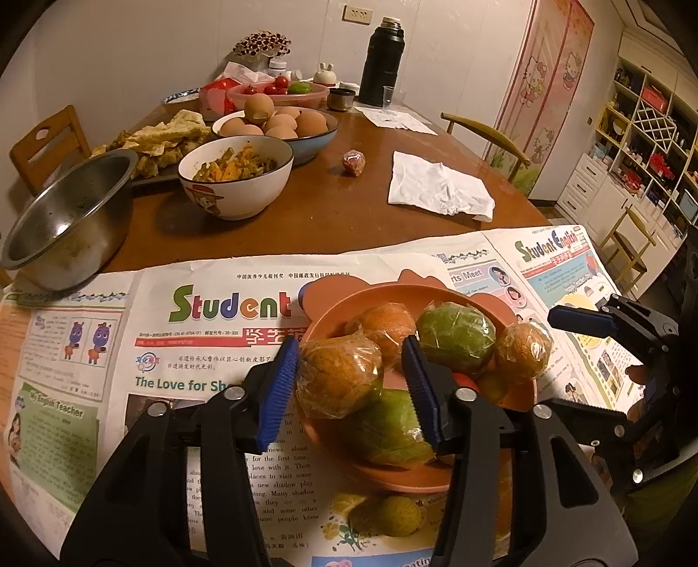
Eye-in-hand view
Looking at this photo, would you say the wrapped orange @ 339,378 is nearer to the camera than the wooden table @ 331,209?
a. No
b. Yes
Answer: b.
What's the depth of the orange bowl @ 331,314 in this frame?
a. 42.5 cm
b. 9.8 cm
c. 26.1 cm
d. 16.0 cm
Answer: d.
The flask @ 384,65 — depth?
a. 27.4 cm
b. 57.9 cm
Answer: b.
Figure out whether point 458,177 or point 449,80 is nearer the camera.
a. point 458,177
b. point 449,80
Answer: a.
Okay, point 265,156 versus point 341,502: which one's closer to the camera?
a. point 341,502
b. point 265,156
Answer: a.
